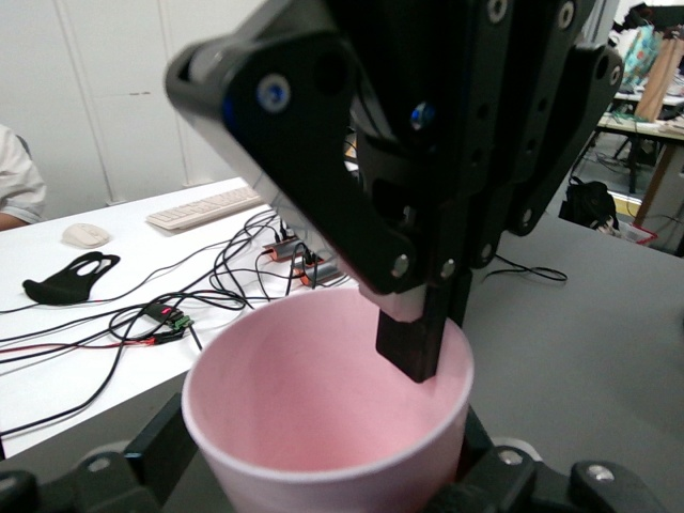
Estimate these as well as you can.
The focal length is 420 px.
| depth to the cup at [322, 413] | 0.17m. |
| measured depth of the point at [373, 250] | 0.11m. |
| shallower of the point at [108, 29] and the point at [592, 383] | The point at [592, 383]. |
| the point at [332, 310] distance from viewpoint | 0.16m. |
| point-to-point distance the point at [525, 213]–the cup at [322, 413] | 0.11m. |
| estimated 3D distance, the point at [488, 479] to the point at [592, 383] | 0.59m. |
